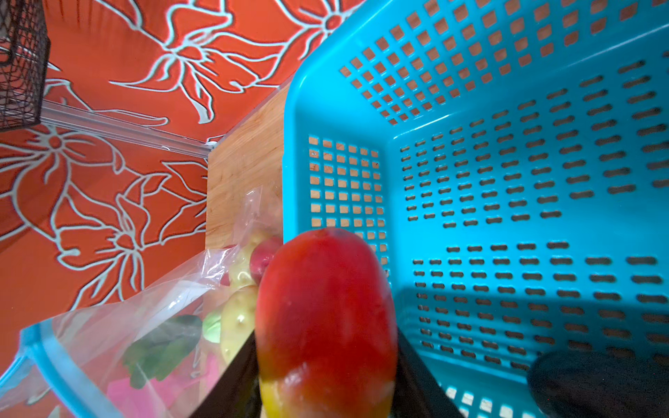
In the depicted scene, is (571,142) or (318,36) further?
(318,36)

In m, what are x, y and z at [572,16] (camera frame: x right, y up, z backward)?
(0.136, 0.096, -0.130)

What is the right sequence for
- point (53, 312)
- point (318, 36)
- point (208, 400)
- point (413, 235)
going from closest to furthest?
point (208, 400) < point (413, 235) < point (318, 36) < point (53, 312)

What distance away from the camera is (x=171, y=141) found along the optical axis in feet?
2.027

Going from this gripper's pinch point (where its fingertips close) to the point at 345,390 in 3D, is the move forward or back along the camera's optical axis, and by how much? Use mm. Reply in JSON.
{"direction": "back", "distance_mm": 36}

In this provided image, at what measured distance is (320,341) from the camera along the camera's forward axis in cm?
6.0

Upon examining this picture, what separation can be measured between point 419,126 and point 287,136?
0.121 metres

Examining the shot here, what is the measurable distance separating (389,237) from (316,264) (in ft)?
0.537

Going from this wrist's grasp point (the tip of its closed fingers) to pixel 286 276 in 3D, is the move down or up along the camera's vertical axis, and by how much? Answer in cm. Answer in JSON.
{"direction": "up", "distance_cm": 3.0}

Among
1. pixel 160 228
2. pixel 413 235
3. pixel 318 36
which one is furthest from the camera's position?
pixel 160 228

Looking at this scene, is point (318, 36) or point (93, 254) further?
point (93, 254)

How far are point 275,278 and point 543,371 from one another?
156mm

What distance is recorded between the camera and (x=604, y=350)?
0.129 metres

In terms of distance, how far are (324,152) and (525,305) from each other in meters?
0.173

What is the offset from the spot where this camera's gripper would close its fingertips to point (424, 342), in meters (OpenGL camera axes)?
(0.085, -0.062, -0.105)

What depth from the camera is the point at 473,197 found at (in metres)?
0.183

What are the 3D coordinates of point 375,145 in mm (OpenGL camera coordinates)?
(48, 51, -229)

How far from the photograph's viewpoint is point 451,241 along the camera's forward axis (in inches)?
7.46

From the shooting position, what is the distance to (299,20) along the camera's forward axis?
32.3 centimetres

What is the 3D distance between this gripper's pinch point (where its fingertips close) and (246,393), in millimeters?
39

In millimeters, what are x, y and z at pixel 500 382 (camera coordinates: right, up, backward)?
(117, -115, -158)

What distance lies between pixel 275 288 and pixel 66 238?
0.660 metres

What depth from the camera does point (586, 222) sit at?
138mm

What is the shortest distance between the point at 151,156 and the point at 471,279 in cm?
71.9

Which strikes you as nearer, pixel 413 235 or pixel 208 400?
pixel 208 400

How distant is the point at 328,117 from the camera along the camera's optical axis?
0.652 feet

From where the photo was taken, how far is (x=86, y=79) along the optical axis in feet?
1.367
